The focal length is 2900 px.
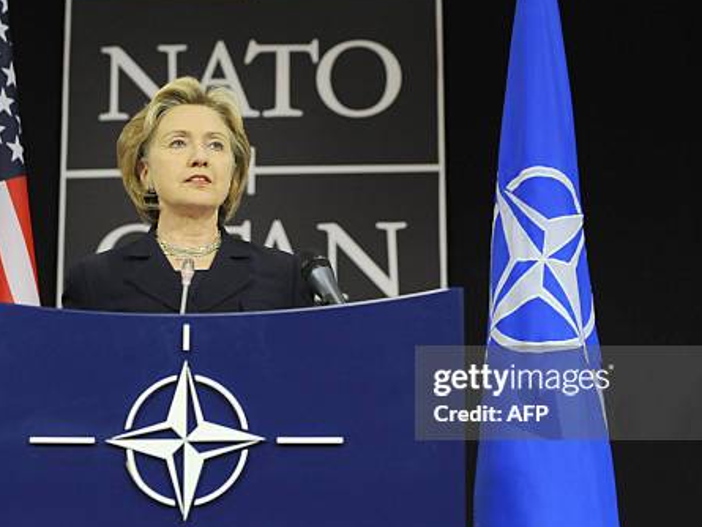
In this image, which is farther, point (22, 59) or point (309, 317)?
point (22, 59)

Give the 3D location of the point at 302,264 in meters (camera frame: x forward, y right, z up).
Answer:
(4.54, -0.08, 0.00)

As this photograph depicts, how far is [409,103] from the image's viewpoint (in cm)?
908

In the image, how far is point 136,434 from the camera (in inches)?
147

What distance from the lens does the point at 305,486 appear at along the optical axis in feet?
12.2

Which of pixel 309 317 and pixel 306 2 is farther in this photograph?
pixel 306 2

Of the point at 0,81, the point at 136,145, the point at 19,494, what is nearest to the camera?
the point at 19,494

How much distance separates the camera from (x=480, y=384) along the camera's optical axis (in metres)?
8.58

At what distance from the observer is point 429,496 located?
3.71 m

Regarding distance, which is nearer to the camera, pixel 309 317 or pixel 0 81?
pixel 309 317

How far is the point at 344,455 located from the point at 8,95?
4.87m

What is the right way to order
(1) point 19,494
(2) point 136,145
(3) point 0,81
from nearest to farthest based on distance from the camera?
(1) point 19,494 < (2) point 136,145 < (3) point 0,81

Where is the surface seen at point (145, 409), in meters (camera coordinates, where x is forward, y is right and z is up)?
(3.73, -0.26, -0.19)

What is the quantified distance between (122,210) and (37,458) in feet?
17.6

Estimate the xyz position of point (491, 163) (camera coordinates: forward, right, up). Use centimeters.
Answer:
(909, 44, 31)

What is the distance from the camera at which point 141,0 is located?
9.36m

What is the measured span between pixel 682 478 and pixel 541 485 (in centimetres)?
197

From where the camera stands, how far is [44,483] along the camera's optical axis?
3.71 m

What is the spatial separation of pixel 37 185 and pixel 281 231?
83cm

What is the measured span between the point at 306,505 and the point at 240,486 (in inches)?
3.5

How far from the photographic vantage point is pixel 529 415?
6.93 m

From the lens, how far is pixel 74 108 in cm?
921

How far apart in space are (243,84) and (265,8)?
0.30 m
